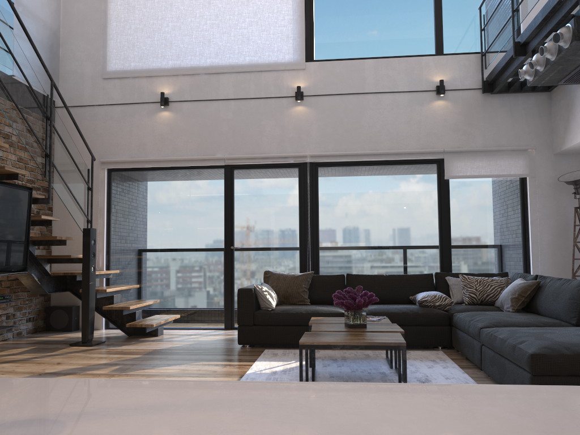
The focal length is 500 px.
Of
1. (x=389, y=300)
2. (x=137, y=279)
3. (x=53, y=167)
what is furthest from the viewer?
(x=137, y=279)

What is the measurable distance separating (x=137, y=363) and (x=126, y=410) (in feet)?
13.0

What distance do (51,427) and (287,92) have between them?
6056 mm

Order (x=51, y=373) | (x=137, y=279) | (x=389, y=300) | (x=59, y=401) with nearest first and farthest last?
(x=59, y=401)
(x=51, y=373)
(x=389, y=300)
(x=137, y=279)

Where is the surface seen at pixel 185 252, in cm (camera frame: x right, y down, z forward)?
(-131, 35, 631)

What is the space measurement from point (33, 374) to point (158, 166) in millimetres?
3134

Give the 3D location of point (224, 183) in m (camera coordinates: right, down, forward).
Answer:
(-0.82, -0.53, 6.30)

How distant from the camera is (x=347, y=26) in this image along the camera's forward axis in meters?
6.29

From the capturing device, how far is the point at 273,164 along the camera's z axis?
626cm

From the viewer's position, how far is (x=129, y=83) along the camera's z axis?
6.46 metres

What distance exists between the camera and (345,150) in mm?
6125

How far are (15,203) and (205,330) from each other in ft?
8.96

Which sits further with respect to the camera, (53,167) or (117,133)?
(117,133)

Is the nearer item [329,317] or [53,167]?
[329,317]

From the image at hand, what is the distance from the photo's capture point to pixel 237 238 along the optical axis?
6275mm

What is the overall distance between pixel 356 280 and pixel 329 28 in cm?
318

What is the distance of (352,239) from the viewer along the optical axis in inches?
241

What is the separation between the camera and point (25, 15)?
5863 mm

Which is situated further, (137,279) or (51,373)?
(137,279)

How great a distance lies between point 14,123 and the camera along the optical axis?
4219mm

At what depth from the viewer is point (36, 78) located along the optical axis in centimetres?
454

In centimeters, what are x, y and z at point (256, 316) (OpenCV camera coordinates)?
(-33, 88, 487)

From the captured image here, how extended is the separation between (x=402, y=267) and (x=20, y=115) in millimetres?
4308
